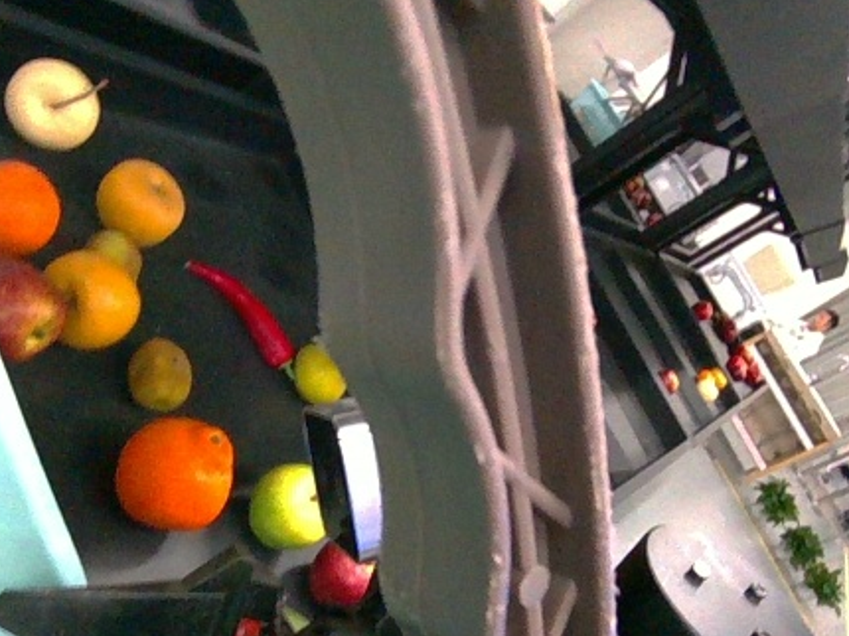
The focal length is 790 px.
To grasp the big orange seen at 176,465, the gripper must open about 0.091 m.
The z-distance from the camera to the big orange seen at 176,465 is 0.612 m.
